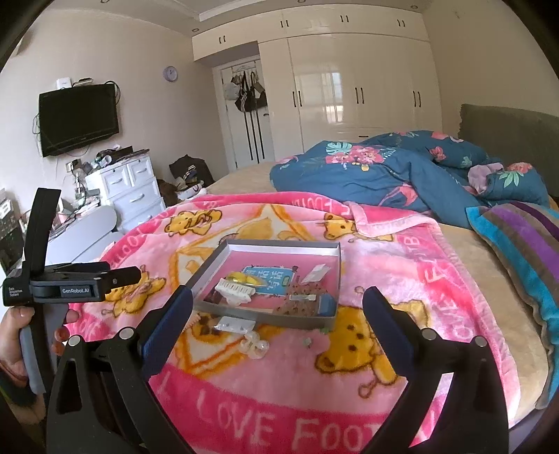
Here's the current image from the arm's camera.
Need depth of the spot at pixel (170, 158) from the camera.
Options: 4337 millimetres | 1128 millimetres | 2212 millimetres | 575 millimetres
2212 millimetres
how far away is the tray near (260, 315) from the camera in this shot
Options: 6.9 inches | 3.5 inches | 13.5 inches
13.5 inches
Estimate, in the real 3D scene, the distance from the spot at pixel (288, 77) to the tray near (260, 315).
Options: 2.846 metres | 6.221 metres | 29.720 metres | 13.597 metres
2.846 metres
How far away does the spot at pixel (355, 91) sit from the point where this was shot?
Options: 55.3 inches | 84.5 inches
84.5 inches
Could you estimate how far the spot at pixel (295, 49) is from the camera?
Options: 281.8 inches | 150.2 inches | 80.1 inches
80.1 inches
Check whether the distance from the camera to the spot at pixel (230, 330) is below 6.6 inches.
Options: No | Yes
No
